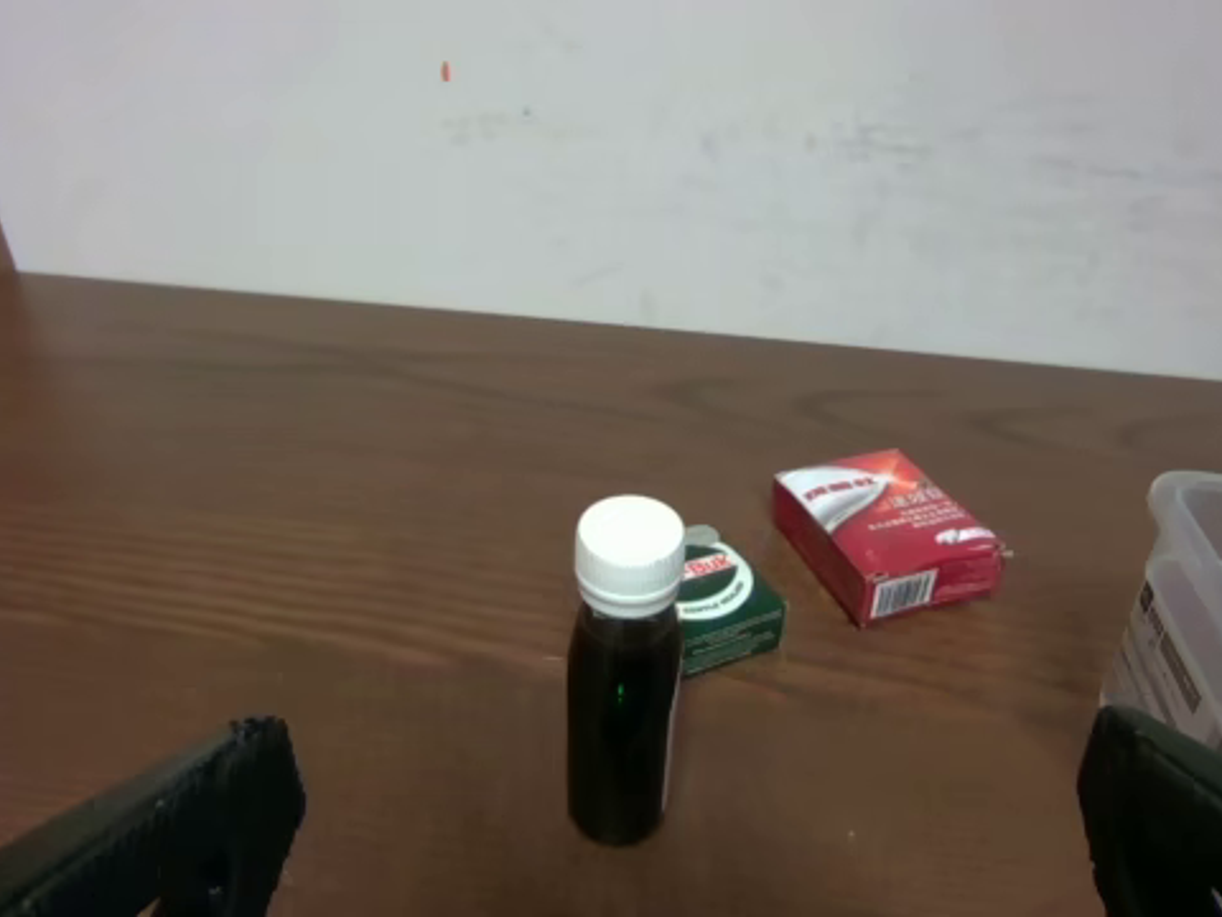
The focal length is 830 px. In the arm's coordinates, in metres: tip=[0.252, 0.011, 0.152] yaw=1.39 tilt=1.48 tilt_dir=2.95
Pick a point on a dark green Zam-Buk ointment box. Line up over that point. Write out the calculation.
Dark green Zam-Buk ointment box: pixel (729, 607)
Spot straight below the gripper: below the image
Error right in the image: about 0.036 m
Error up in the image: about 0.182 m
Image right, in the arm's axes = (cos(yaw), sin(yaw)) = (cos(1.39), sin(1.39)) = (0.180, 0.984)
Image up, in the arm's axes = (-sin(yaw), cos(yaw)) = (-0.984, 0.180)
Move = error right * image right + error up * image up = 0.036 * (0.180, 0.984) + 0.182 * (-0.984, 0.180) = (-0.173, 0.068) m
Target = tip + move = (0.252, 0.011) + (-0.173, 0.068) = (0.079, 0.079) m
Distance to move = sqrt((-0.173)^2 + 0.068^2) = 0.186 m
Already lined up (within 0.02 m)? 0.186 >= 0.02, so no
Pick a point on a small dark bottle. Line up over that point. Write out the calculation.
Small dark bottle: pixel (627, 538)
Spot straight below the gripper: below the image
Error right in the image: about -0.006 m
Error up in the image: about 0.109 m
Image right, in the arm's axes = (cos(yaw), sin(yaw)) = (cos(1.39), sin(1.39)) = (0.180, 0.984)
Image up, in the arm's axes = (-sin(yaw), cos(yaw)) = (-0.984, 0.180)
Move = error right * image right + error up * image up = -0.006 * (0.180, 0.984) + 0.109 * (-0.984, 0.180) = (-0.108, 0.014) m
Target = tip + move = (0.252, 0.011) + (-0.108, 0.014) = (0.144, 0.025) m
Distance to move = sqrt((-0.108)^2 + 0.014^2) = 0.109 m
Already lined up (within 0.02 m)? 0.109 >= 0.02, so no
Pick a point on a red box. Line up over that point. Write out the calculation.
Red box: pixel (899, 548)
Spot straight below the gripper: below the image
Error right in the image: about 0.110 m
Error up in the image: about 0.217 m
Image right, in the arm's axes = (cos(yaw), sin(yaw)) = (cos(1.39), sin(1.39)) = (0.180, 0.984)
Image up, in the arm's axes = (-sin(yaw), cos(yaw)) = (-0.984, 0.180)
Move = error right * image right + error up * image up = 0.110 * (0.180, 0.984) + 0.217 * (-0.984, 0.180) = (-0.194, 0.147) m
Target = tip + move = (0.252, 0.011) + (-0.194, 0.147) = (0.058, 0.158) m
Distance to move = sqrt((-0.194)^2 + 0.147^2) = 0.243 m
Already lined up (within 0.02 m)? 0.243 >= 0.02, so no
